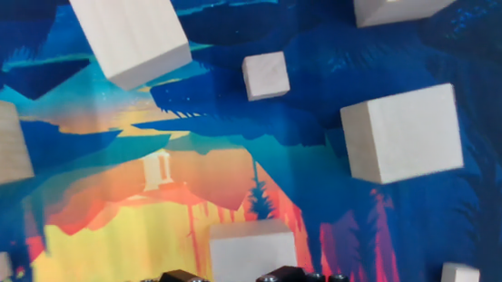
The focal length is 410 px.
Imagine a barrier running down the left edge of the frame. Which would be nearer to it sideways, the block at pixel (400, 127) or the tiny cube at pixel (265, 75)?
the tiny cube
If told to leave out the wider object, which of the block at pixel (400, 127) or the tiny cube at pixel (265, 75) would you keep?
the tiny cube
If a camera held a short fixed distance away must tile images to capture a whole object, which of the block at pixel (400, 127) or the tiny cube at pixel (265, 75) would need more tiles?
the block
If the image were flipped top to bottom before planning, on which side, right or left, would the block at pixel (400, 127) appear?
right
